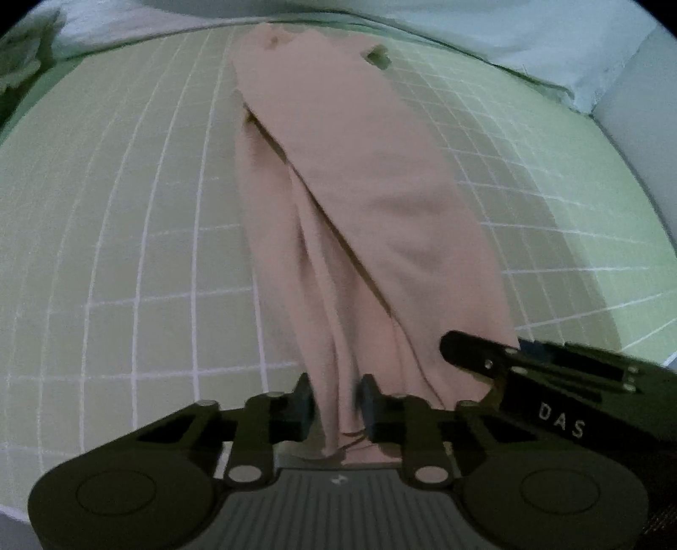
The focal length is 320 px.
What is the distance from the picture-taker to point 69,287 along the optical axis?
14.8 cm

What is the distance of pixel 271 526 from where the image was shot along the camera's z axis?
4.3cm

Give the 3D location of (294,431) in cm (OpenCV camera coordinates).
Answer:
(-1.2, 4.2, 9.0)

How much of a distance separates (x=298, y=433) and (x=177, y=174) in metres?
0.194

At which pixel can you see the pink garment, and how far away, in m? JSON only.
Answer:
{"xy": [363, 204], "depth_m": 0.186}

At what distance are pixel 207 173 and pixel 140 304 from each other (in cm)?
10.3

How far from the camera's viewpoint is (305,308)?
6.25 inches

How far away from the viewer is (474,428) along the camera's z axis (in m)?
0.074

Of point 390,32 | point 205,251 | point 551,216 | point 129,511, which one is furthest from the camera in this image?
point 390,32

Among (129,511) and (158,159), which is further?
(158,159)

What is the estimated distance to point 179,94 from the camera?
23.6cm

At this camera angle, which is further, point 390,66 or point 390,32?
point 390,32

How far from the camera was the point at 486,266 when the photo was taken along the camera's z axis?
17.8cm

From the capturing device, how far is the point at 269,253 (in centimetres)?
17.5

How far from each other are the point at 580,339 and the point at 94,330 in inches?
13.67

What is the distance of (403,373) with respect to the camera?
0.153 m

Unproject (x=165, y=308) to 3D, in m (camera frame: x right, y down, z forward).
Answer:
(-0.092, 0.006, 0.157)

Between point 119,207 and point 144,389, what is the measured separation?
0.416 feet
